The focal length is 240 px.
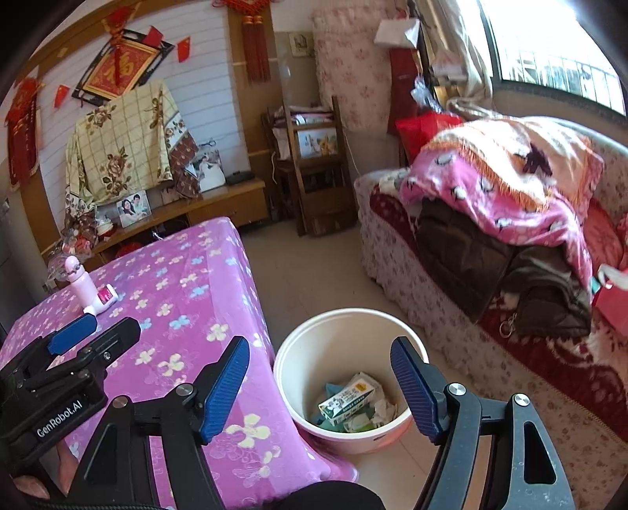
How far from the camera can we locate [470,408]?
0.06 m

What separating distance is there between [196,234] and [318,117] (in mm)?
1104

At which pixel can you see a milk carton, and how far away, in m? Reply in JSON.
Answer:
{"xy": [345, 404], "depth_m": 0.451}

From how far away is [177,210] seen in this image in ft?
4.37

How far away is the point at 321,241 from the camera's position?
1527 millimetres

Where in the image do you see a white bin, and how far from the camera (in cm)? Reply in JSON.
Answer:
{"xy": [345, 329], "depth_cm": 49.9}

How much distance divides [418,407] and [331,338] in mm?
439

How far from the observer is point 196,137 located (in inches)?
54.19

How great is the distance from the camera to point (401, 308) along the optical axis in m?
0.93

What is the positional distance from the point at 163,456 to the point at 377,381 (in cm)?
51.1

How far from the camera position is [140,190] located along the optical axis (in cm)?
128.8

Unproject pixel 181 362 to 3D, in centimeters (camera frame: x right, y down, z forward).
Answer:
(-20.6, 12.8, 31.3)

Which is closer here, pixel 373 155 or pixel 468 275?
pixel 468 275

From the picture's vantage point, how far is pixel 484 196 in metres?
0.47

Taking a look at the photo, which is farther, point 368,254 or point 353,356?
point 368,254

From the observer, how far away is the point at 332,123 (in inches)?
51.68

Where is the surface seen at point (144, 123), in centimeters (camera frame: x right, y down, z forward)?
(-114.0, -102.9, 104.7)

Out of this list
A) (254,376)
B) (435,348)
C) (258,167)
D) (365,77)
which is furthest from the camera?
(258,167)

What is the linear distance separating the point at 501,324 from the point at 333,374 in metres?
0.42
